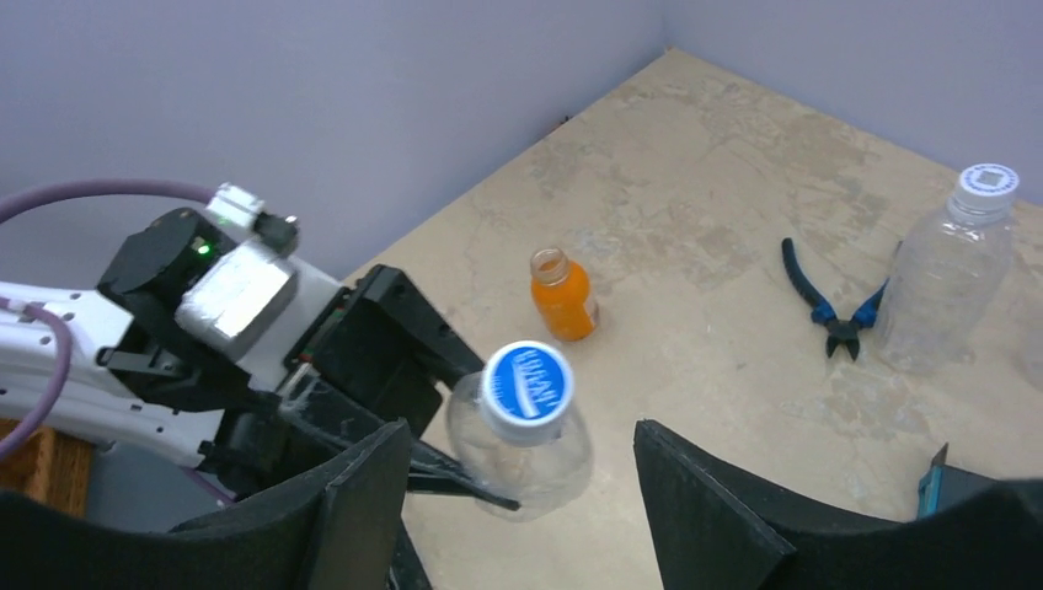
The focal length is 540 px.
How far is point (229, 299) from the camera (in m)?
0.207
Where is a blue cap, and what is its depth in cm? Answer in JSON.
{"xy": [527, 375], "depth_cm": 17.5}
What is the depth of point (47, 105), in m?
0.532
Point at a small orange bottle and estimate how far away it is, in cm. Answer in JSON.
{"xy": [562, 294], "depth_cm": 54.7}
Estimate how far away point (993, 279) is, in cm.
36.5
